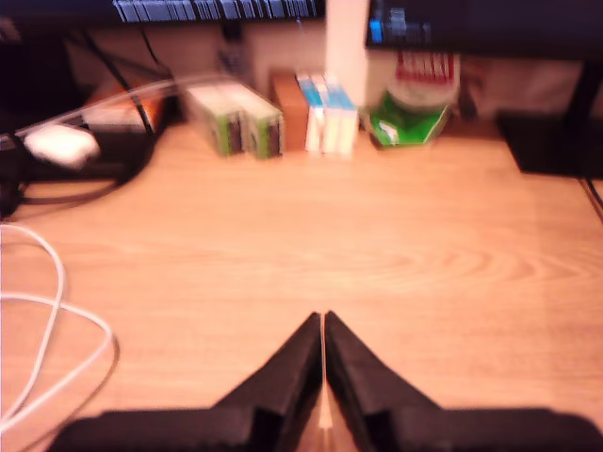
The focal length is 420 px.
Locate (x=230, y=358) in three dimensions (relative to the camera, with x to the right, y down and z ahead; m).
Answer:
(-0.049, 0.075, 0.259)

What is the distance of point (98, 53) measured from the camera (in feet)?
1.618

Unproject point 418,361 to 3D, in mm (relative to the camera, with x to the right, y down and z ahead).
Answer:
(65, 77, 259)

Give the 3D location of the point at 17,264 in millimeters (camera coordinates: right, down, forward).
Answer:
(-224, 22, 325)

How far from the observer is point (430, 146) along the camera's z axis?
518mm

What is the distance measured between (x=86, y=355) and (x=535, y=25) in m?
0.476

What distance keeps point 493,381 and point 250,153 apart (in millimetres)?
347

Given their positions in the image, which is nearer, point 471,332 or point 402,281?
point 471,332

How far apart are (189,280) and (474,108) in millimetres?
471

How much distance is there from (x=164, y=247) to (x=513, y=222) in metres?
0.303

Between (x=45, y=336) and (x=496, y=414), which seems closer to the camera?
(x=496, y=414)

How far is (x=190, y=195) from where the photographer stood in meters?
0.411

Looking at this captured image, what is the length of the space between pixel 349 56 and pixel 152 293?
42.1 centimetres

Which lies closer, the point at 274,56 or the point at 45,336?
the point at 45,336

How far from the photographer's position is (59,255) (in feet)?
1.096

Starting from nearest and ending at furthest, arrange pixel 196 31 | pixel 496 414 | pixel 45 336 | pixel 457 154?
pixel 496 414 → pixel 45 336 → pixel 457 154 → pixel 196 31

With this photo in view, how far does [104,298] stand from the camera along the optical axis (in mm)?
298

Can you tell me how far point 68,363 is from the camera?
254 mm

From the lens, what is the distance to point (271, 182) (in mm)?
437

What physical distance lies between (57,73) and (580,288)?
1.871ft

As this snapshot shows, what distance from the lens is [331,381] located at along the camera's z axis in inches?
4.39

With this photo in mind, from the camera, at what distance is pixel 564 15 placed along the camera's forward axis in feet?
1.339

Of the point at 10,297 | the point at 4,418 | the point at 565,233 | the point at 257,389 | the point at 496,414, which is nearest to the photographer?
the point at 496,414
